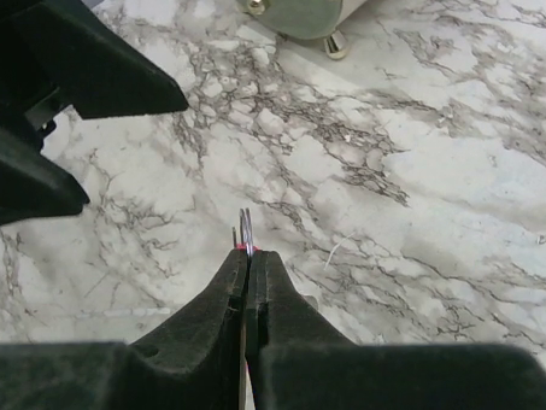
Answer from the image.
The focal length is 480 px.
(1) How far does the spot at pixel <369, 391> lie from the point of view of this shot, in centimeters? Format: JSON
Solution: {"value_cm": 3.2}
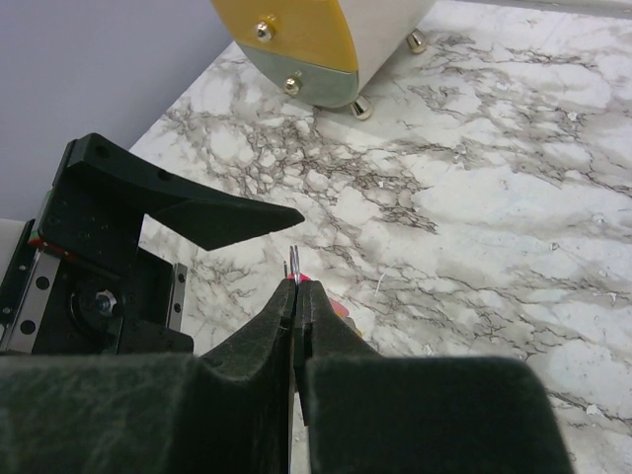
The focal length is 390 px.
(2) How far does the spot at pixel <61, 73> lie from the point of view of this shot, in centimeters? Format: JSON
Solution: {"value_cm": 60.2}
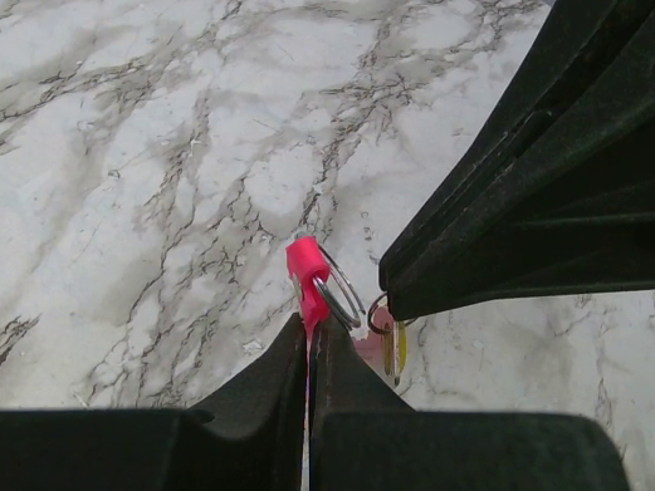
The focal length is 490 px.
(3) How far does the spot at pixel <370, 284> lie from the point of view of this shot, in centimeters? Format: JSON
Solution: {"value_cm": 31.6}
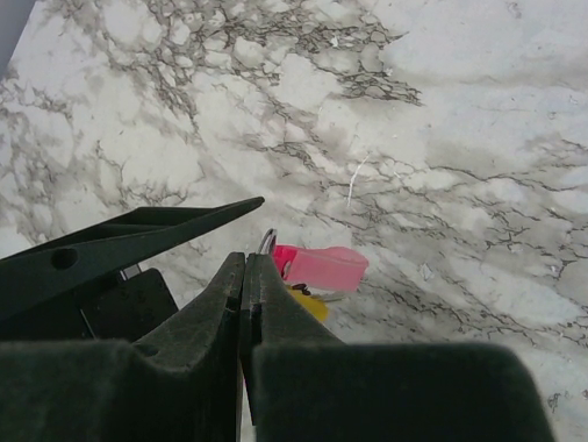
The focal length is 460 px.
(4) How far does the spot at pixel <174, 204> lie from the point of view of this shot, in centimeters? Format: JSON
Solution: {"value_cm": 41.8}
